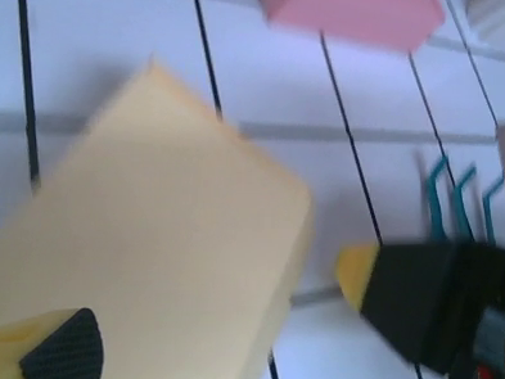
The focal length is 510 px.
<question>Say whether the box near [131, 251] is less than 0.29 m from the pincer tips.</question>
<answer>yes</answer>
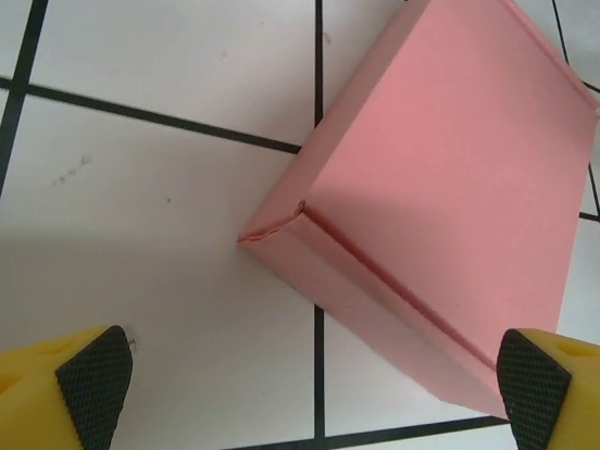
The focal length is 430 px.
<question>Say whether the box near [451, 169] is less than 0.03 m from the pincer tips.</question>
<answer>no</answer>
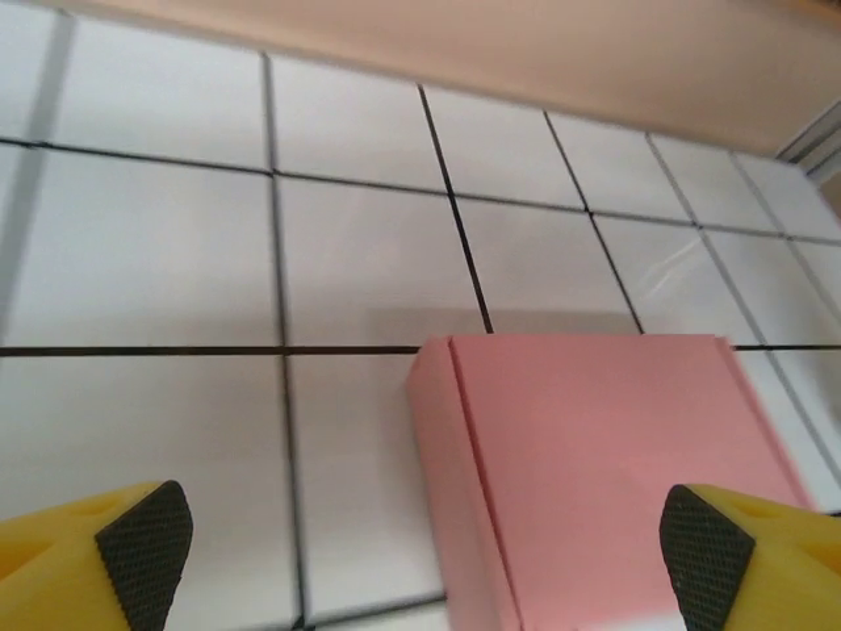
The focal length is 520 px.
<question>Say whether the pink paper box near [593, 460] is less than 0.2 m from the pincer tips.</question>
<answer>yes</answer>
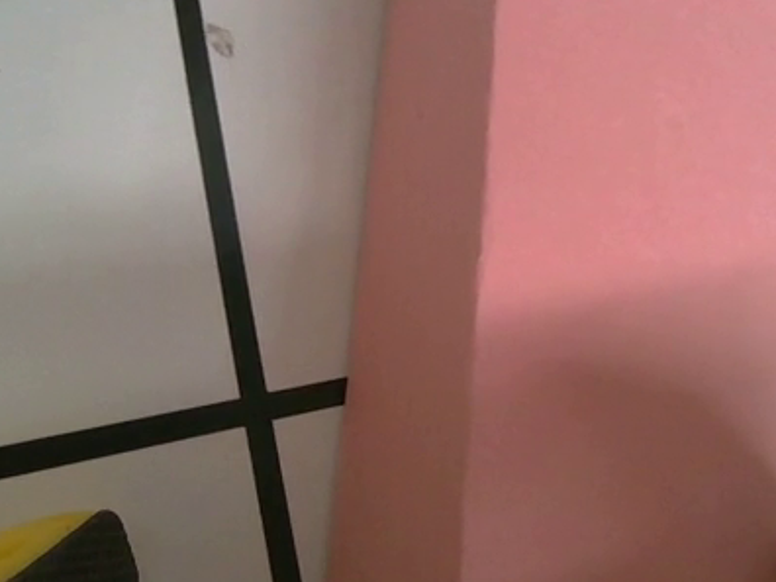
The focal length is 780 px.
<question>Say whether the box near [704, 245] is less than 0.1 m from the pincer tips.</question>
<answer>yes</answer>
